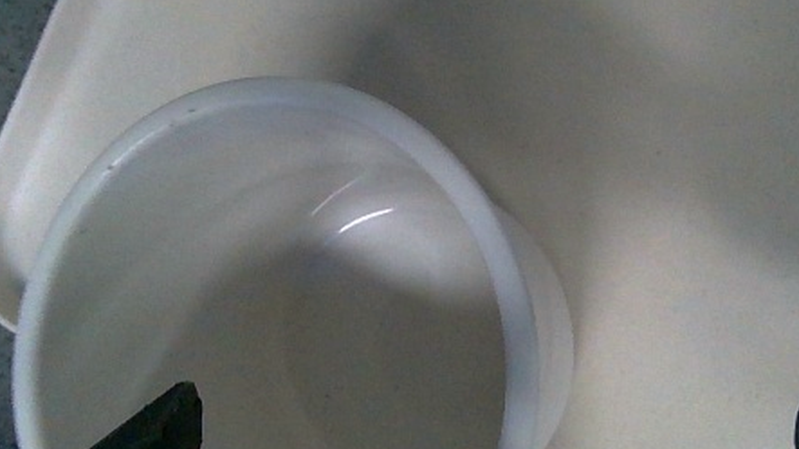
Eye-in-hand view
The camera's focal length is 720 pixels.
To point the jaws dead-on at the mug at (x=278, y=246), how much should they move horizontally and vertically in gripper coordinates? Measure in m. left: 0.051 m / down: 0.025 m
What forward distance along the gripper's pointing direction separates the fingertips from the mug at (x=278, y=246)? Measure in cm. 8.8 cm
